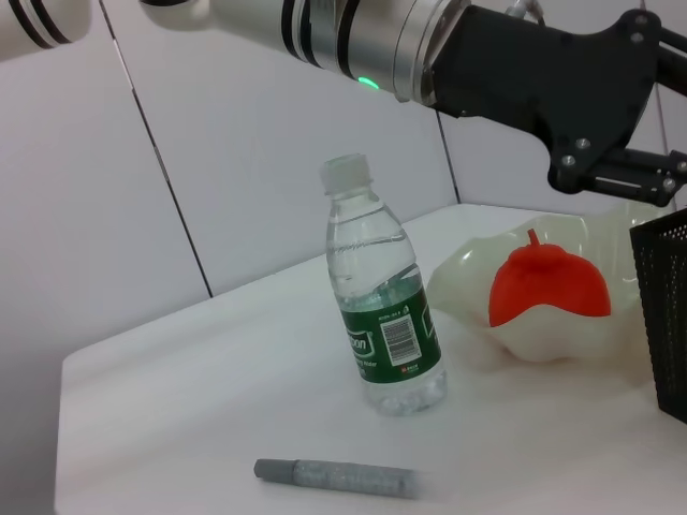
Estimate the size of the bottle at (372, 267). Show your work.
Real span ≈ 17.8 cm
Opposite edges: (342, 157), (412, 413)
Span in the image = sqrt((412 - 342)^2 + (413 - 157)^2) = 265 px
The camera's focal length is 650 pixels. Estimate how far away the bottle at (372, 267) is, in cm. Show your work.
Depth = focal length * real span / span in the image = 650 * 17.8 / 265 = 43.7 cm
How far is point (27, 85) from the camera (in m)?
0.781
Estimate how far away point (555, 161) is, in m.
0.302
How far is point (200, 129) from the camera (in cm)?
86.7
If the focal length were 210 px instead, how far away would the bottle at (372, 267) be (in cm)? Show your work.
Depth = focal length * real span / span in the image = 210 * 17.8 / 265 = 14.1 cm
